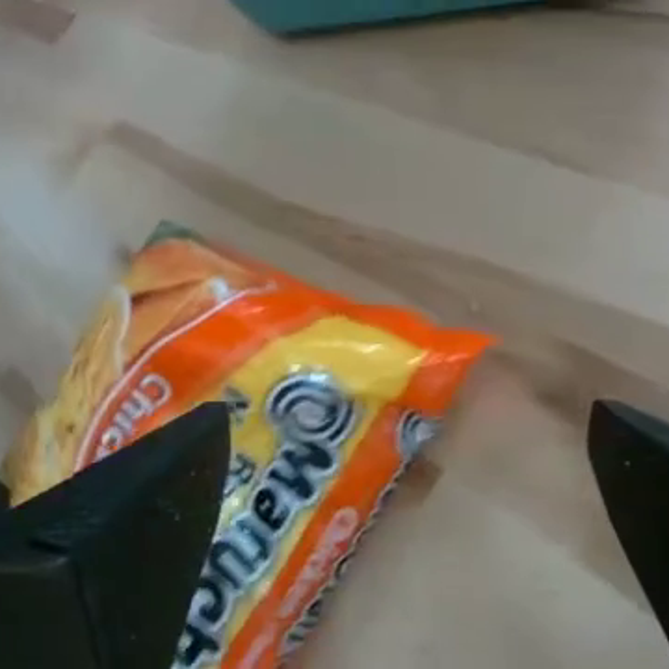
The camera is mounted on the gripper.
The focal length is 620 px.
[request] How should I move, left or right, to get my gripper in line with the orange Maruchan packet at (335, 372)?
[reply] left
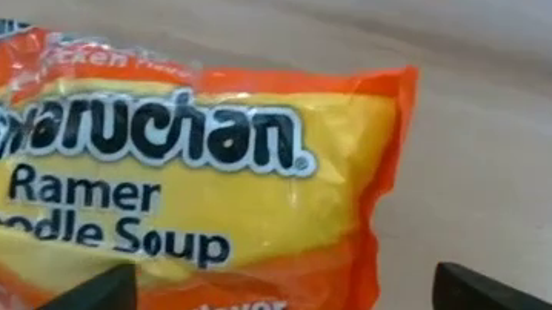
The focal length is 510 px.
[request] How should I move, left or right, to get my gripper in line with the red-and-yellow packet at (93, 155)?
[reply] left
